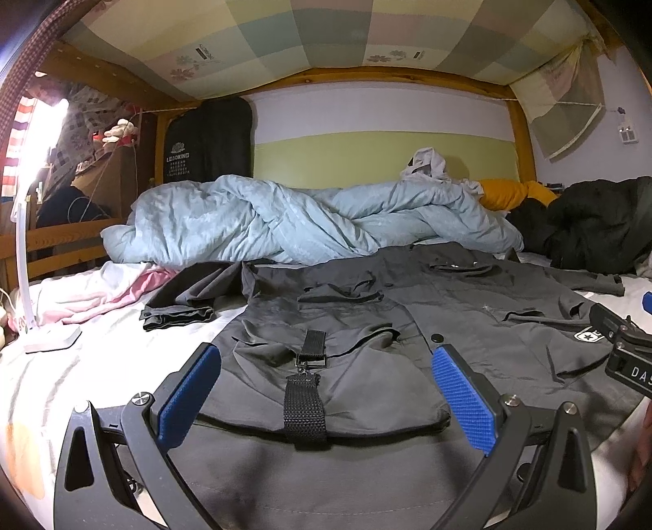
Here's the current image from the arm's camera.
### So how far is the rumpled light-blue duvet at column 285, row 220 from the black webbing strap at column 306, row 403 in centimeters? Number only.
67.3

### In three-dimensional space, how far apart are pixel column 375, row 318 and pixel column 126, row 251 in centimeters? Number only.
70.5

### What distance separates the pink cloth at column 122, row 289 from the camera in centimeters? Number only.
48.5

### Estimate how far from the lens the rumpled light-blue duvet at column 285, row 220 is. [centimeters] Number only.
75.7

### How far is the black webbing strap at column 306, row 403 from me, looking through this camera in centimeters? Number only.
14.0

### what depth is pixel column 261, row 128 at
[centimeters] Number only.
105.9

